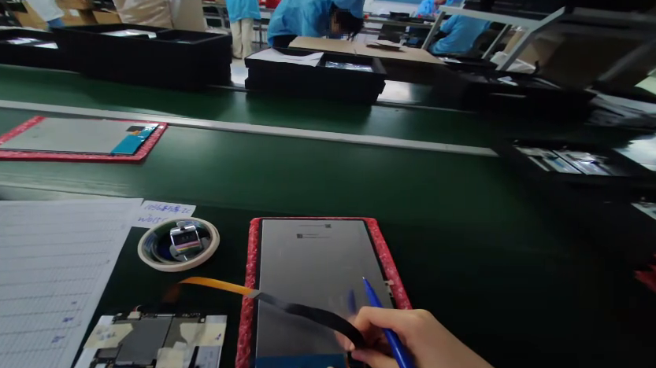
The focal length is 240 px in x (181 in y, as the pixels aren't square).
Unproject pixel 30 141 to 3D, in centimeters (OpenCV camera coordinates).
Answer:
(-63.3, -12.3, 44.0)

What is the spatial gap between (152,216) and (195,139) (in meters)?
0.28

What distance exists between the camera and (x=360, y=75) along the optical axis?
2.602 ft

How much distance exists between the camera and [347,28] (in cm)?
190.4

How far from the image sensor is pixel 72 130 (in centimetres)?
49.0

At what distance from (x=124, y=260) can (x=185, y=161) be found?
0.29m

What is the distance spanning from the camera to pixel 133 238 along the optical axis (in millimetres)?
299

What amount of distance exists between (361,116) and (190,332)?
0.86 m

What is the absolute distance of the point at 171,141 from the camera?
516mm

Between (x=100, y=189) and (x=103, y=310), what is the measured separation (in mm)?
277

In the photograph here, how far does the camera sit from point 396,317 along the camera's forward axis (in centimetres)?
21.5

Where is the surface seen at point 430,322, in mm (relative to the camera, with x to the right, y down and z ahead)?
(86, 157, 214)

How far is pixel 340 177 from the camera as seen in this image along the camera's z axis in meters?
0.57

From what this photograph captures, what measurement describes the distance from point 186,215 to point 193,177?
0.15 m

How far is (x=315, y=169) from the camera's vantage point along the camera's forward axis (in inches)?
22.00

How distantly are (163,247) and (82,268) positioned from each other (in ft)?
0.31

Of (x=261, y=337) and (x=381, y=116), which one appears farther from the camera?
(x=381, y=116)

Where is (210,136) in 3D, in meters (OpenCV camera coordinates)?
(-0.277, -0.148, 0.551)

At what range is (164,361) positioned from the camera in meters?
0.20
